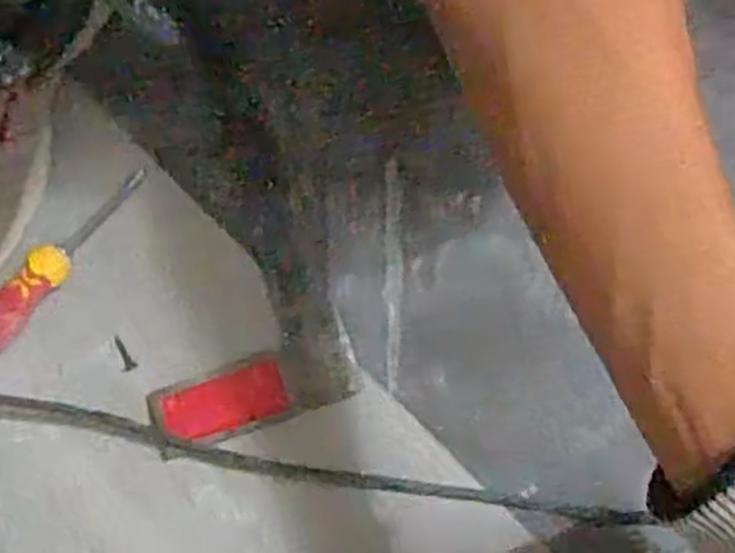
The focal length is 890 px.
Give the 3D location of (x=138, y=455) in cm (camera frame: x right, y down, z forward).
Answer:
(-14.2, 11.1, 55.6)

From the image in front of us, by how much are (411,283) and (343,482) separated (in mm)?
133

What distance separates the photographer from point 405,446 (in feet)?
1.801

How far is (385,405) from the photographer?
555mm

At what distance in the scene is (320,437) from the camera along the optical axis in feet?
1.792

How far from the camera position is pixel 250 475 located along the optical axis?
552mm

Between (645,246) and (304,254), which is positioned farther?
(304,254)

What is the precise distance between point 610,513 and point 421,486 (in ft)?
0.377

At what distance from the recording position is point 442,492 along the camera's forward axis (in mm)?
548

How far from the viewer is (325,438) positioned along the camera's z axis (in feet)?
1.792

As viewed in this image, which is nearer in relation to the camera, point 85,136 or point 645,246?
point 645,246

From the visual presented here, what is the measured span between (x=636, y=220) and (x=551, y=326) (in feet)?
0.992

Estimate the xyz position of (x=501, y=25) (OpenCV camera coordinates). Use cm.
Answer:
(4.4, -8.2, 28.9)

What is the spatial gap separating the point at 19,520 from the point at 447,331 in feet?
0.947

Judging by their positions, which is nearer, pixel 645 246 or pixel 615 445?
pixel 645 246

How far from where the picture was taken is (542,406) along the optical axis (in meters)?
0.561

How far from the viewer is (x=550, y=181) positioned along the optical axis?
0.952 ft

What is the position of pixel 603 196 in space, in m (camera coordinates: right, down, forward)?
(0.074, -0.025, 0.279)

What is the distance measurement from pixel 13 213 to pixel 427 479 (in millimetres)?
311

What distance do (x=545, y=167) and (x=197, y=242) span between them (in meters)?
0.341

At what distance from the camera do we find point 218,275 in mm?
580
